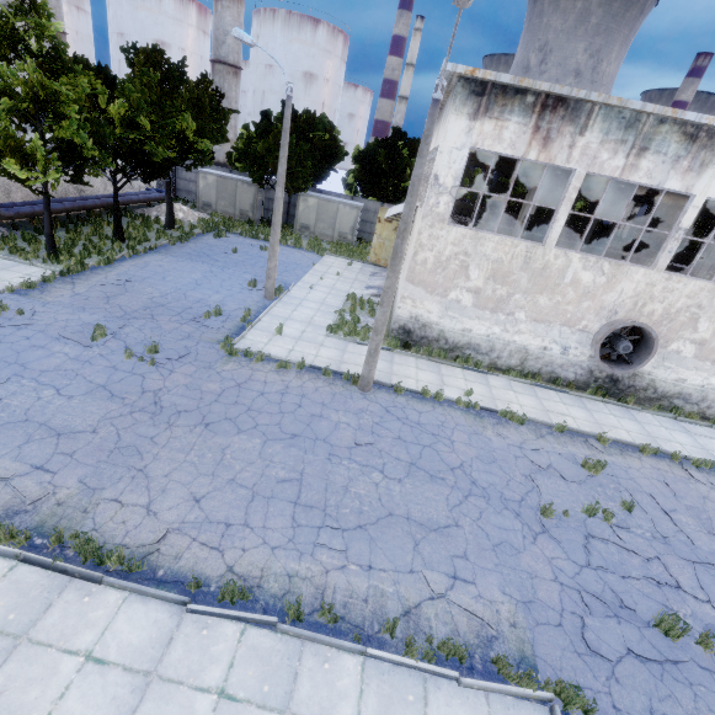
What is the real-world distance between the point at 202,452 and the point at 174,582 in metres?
3.33

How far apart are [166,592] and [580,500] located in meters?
10.3

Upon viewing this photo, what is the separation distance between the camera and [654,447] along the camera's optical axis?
14068 millimetres

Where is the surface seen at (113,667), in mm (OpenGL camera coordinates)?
(-3503, -4457, -5405)

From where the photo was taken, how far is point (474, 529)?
914 centimetres

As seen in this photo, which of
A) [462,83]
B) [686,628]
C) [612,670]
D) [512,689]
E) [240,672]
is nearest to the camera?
[240,672]

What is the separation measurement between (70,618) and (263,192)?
3564 cm

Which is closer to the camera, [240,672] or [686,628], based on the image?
[240,672]

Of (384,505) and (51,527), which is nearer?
(51,527)

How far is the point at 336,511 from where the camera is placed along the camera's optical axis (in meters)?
8.76

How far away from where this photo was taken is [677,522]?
10.8 meters

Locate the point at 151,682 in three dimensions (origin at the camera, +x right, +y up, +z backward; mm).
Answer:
(-2921, -4615, -5353)

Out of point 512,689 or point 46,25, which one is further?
point 46,25

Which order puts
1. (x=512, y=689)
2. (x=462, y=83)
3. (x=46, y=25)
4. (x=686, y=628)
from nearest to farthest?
(x=512, y=689) → (x=686, y=628) → (x=462, y=83) → (x=46, y=25)

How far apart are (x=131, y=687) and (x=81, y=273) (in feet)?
58.3

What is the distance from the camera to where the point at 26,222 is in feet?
74.9

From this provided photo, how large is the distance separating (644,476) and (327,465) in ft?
33.2

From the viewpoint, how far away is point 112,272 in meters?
18.6

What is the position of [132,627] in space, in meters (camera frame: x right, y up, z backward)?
(-3.50, -4.18, -5.87)

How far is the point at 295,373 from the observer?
542 inches

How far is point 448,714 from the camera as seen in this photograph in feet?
19.1

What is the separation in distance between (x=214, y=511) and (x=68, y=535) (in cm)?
256

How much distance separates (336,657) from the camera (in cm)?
615
